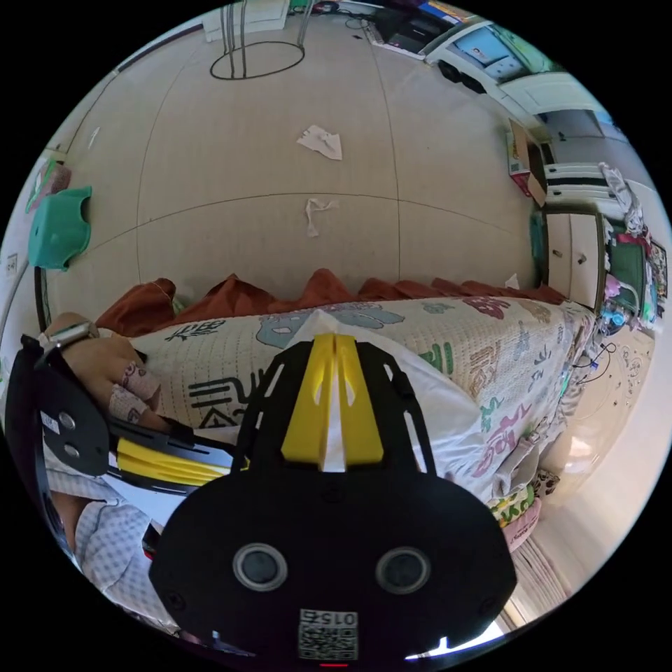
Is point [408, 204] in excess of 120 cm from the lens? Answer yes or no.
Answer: no
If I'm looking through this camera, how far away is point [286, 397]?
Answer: 7.7 cm
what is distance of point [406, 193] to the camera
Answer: 53.4 cm
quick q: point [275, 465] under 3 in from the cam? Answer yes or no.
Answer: yes
